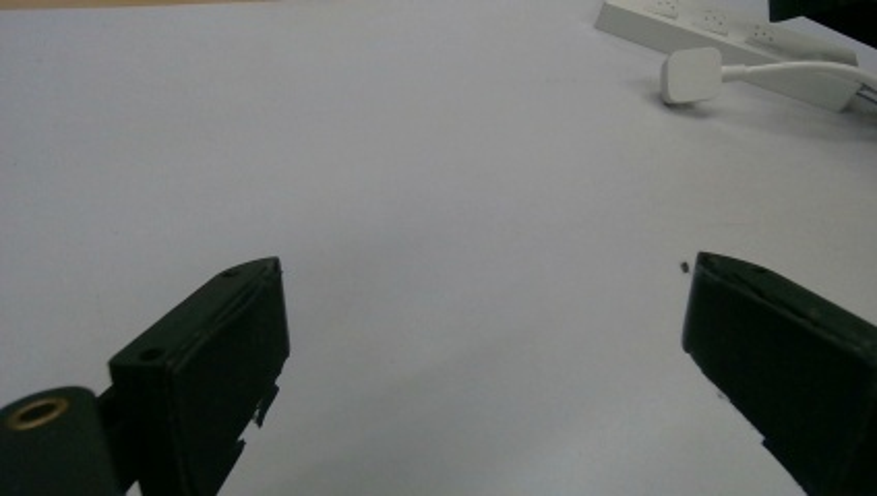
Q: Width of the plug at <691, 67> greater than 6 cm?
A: no
